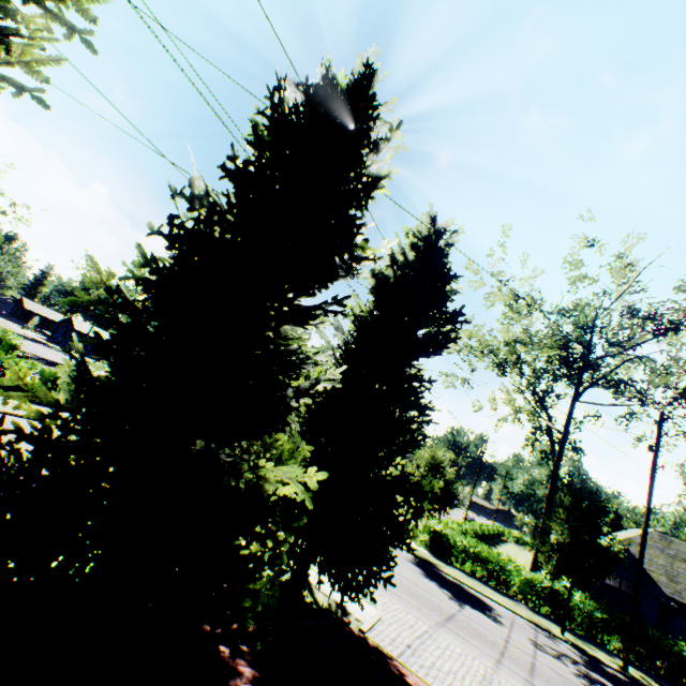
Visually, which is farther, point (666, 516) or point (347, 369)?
point (666, 516)

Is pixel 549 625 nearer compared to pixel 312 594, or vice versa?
pixel 312 594

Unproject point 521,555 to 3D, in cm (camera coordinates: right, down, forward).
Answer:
(2463, 2937, 4734)

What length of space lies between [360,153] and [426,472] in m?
19.9

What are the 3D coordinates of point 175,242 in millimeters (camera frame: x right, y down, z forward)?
(-2562, -1531, 5238)

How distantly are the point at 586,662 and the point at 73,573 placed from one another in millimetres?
19646

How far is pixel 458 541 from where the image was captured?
875 inches

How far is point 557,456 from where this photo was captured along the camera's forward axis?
77.9 ft

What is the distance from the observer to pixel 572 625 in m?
18.2

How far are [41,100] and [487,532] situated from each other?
52.8 m

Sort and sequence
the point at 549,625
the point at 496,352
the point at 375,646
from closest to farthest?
the point at 375,646 → the point at 549,625 → the point at 496,352

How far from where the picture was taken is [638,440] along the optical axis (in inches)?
931

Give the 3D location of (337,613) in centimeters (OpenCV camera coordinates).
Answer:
(-16, 733, 929)

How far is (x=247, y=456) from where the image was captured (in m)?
6.45

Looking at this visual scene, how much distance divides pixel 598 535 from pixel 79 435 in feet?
75.4

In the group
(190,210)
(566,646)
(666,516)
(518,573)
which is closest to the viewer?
(190,210)

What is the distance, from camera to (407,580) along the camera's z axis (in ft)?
48.8

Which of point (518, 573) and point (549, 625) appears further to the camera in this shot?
point (518, 573)

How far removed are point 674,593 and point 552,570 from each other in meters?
15.1

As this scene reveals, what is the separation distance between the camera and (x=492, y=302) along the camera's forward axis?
24.8 m

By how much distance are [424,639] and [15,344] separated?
33463 mm

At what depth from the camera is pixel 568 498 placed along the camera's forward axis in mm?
18344

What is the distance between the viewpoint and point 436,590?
15273 mm
